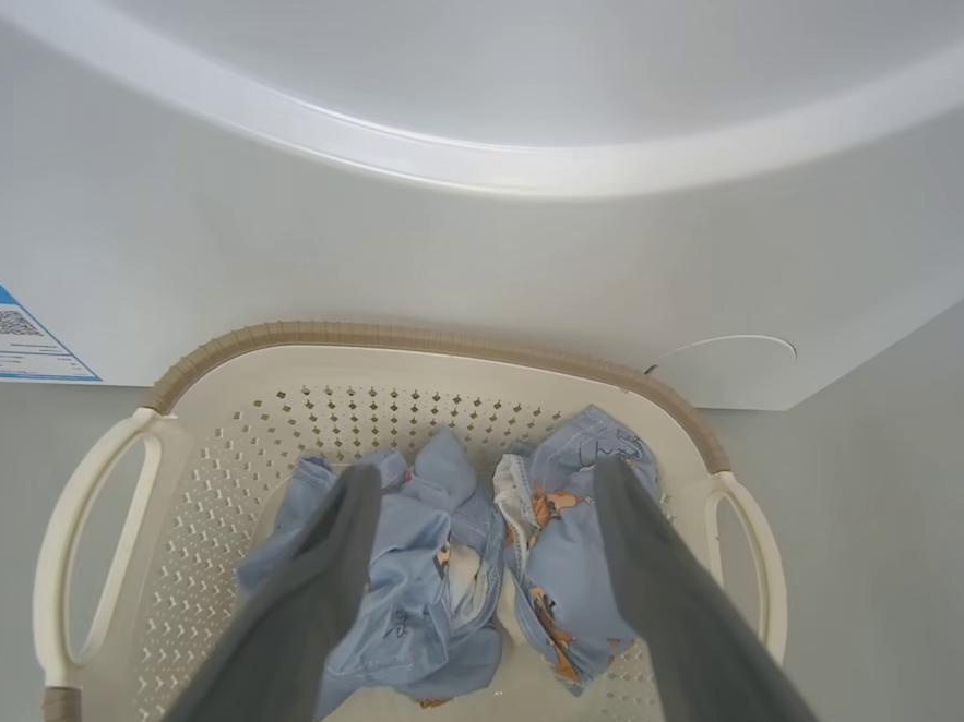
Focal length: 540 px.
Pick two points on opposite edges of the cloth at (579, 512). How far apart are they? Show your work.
Physical span ~ 13.6 cm
Edge pixels: (565, 423), (605, 669)
Span in pixels = sqrt((605 - 565)**2 + (669 - 423)**2) = 249 px
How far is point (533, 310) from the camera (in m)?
0.281
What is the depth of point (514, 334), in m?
0.303
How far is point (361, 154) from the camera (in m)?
0.192
